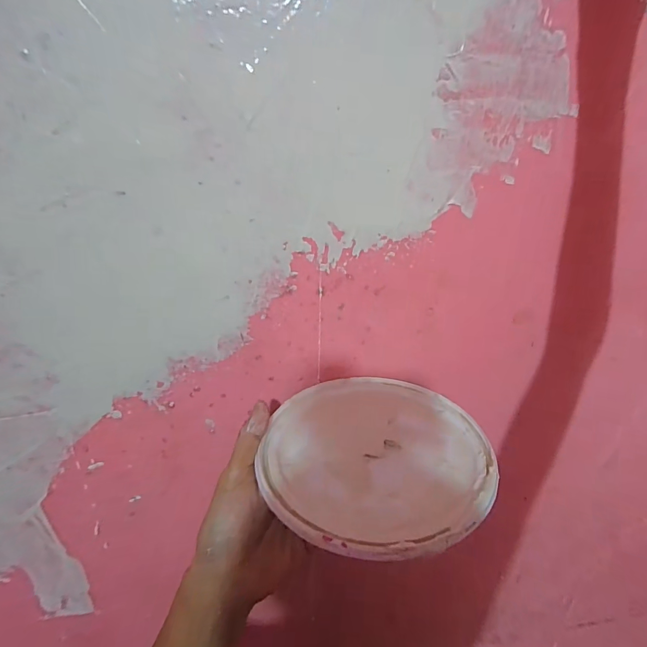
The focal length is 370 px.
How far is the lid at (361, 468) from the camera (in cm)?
29.4
